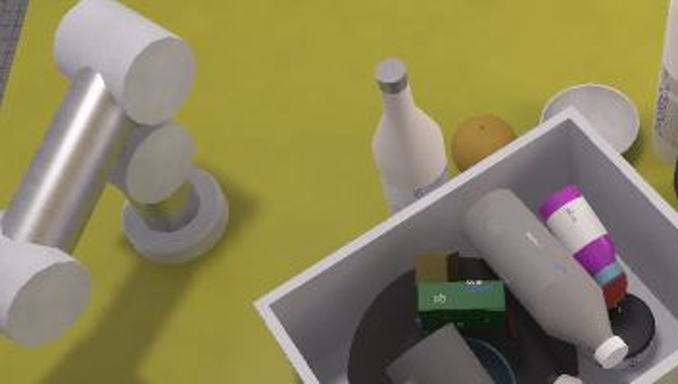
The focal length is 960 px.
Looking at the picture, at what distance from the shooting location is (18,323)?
95.5 cm

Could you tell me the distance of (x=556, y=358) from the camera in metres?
0.970

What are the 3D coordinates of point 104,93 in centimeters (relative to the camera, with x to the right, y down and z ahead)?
(-23.4, -9.8, 101.7)

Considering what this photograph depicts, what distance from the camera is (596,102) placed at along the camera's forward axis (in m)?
1.217

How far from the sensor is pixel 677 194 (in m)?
1.134

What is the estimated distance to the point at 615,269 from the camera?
3.164ft

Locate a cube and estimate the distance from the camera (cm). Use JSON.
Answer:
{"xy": [436, 267], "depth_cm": 97.3}

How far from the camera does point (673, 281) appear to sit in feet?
3.285

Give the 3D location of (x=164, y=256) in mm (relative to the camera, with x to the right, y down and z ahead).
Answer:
(-212, 81, 1210)

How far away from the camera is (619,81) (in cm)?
124.9

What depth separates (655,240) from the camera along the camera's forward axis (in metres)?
0.988
